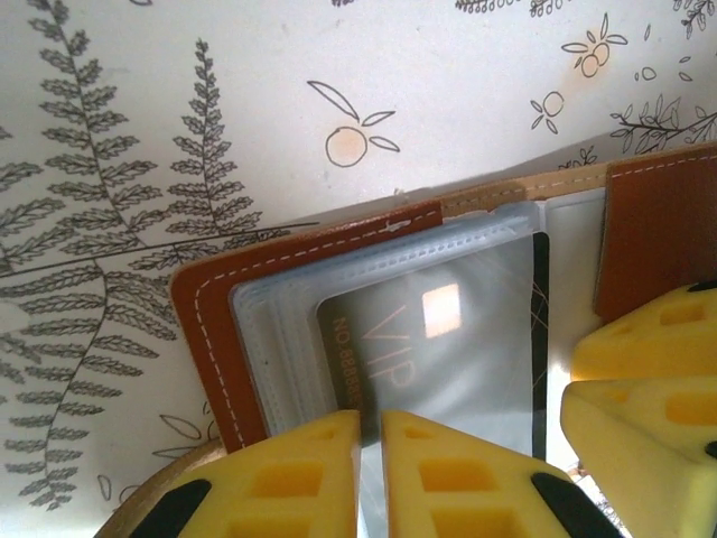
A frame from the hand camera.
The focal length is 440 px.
The surface at x=653, y=254: how much farther than the surface at x=319, y=197 (millimetres)?
Answer: Around 29mm, I think.
Calculate the distance from the surface at x=37, y=305 to the surface at x=213, y=407. Report lengths in millimetres.
Answer: Roughly 36mm.
What is the distance between the camera and the surface at x=213, y=407 (millimetres)?
Answer: That's 88mm.
Depth estimate for the surface at x=422, y=43, please. Report lengths in millimetres.
Answer: Roughly 85mm.
Find the depth of the surface at x=614, y=393. Report lengths in millimetres.
Answer: Estimated at 97mm.
Estimate the camera's range to the surface at x=37, y=305. Report lengths in millimetres.
Answer: Somewhere near 75mm.
Report the point-to-point distance between the surface at x=307, y=160 and the surface at x=653, y=254. Report lengths in millimetres.
Answer: Roughly 97mm.
